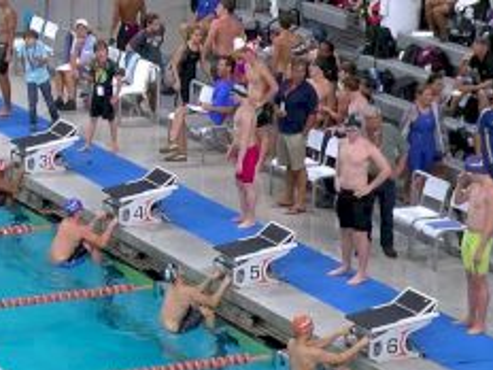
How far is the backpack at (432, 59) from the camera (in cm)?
2239.1
